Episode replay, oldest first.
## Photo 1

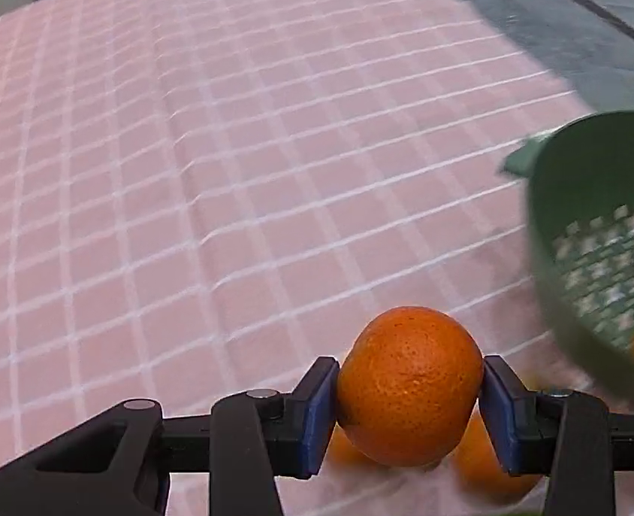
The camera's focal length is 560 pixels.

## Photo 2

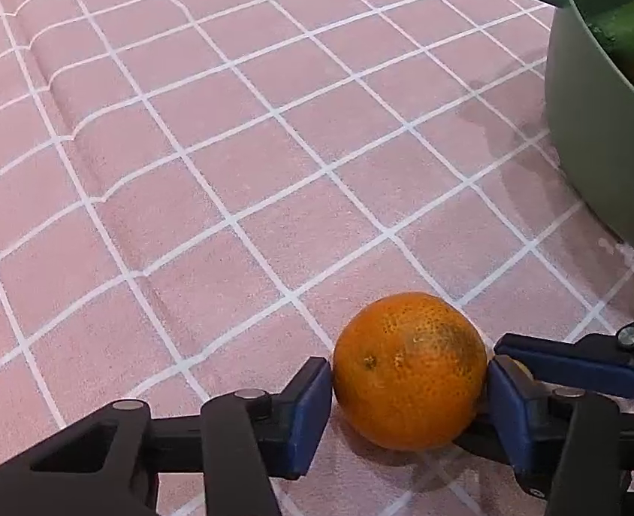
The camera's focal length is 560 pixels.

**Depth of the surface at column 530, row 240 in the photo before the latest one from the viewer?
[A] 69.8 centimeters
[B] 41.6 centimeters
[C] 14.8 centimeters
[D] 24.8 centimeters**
[D]

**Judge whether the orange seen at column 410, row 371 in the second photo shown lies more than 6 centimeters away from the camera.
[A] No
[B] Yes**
[B]

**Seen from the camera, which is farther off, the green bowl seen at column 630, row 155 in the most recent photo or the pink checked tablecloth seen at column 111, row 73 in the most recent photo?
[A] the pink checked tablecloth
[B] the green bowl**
[A]

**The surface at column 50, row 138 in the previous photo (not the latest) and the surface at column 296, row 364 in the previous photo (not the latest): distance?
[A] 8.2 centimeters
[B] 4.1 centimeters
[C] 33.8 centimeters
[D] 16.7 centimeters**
[C]

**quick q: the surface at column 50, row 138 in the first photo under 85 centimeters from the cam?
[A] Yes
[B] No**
[A]

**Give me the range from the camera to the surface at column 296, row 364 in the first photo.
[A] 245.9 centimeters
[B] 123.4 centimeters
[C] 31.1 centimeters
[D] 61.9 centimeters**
[C]

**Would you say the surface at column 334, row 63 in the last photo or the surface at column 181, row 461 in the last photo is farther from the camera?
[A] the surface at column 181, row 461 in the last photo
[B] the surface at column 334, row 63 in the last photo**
[B]

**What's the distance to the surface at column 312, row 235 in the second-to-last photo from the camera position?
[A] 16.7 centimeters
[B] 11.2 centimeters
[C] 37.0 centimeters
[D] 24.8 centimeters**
[C]

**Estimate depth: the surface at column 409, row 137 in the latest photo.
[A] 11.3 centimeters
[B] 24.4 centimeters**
[B]

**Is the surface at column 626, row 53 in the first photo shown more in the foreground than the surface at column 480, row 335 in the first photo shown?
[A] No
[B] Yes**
[A]

